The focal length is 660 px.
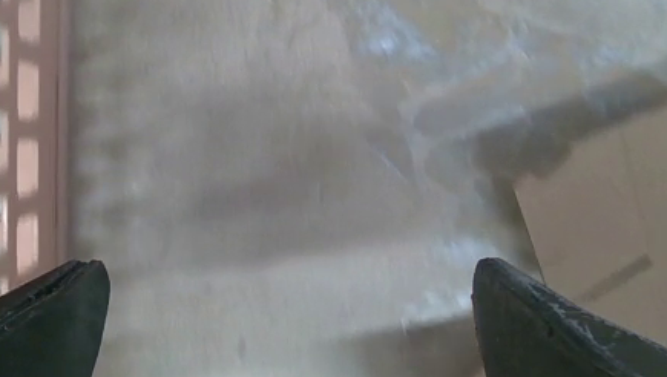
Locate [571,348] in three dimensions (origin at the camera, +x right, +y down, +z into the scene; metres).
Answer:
(0.034, 0.023, 0.095)

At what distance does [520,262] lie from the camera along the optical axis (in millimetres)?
214

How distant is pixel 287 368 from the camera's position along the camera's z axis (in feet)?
0.695

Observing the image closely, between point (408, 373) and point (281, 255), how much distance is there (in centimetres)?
5.6

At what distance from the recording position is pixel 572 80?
21.0cm

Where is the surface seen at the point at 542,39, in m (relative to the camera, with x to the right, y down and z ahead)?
(0.066, -0.047, 0.208)

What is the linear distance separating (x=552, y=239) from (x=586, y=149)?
31mm

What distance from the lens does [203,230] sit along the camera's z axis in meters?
0.205

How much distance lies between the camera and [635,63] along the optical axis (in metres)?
0.211

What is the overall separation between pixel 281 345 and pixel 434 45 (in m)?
0.106

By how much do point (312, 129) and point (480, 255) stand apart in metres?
0.067

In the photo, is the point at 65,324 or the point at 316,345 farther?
the point at 316,345

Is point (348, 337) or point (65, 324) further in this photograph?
point (348, 337)

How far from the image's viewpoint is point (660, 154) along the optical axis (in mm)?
215

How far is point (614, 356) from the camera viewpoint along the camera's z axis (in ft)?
0.298

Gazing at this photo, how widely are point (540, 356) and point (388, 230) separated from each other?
105 mm

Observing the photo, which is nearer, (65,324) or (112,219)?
(65,324)

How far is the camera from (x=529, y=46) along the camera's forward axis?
20.8 cm

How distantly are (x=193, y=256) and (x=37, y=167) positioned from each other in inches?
2.12

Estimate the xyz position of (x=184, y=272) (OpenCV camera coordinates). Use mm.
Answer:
(-47, 26, 206)

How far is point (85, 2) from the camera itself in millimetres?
196
